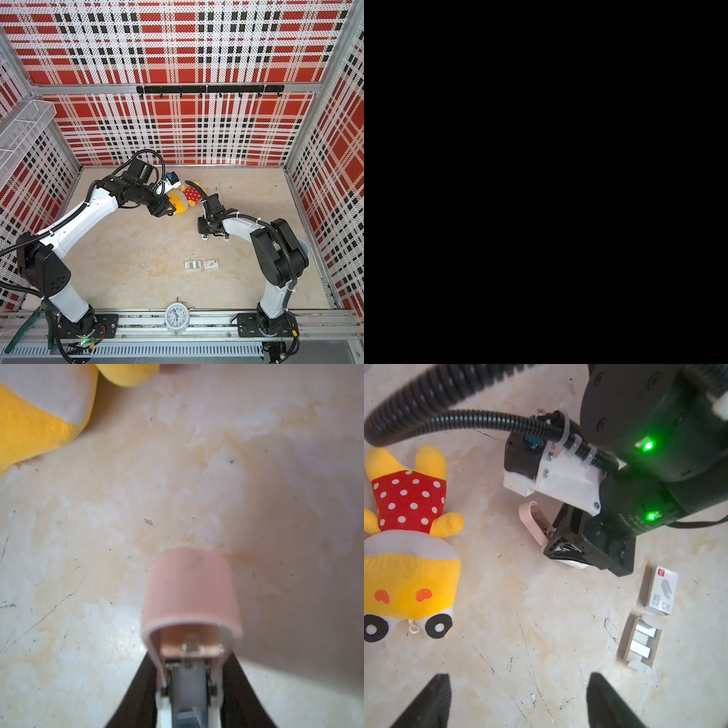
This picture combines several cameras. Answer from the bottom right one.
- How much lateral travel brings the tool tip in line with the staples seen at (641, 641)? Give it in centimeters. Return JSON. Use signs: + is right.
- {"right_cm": 16.5}
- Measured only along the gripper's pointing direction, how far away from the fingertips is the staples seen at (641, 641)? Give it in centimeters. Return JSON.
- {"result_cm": 16.4}
